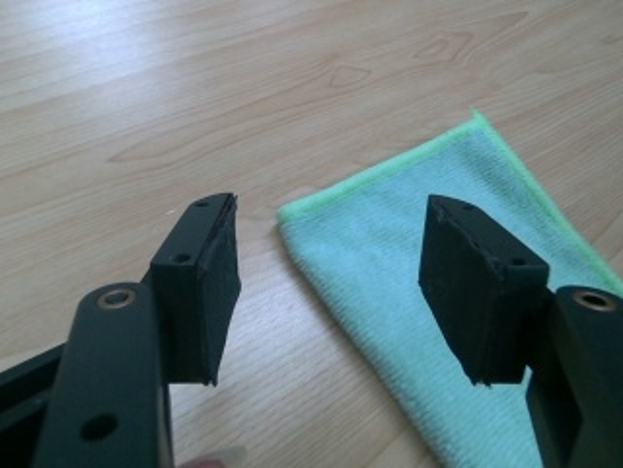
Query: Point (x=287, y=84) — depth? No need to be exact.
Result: 23 cm.
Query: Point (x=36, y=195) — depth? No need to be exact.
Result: 17 cm.
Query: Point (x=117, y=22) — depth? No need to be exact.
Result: 23 cm.
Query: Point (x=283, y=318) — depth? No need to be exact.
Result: 16 cm.
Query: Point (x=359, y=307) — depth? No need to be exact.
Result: 16 cm.
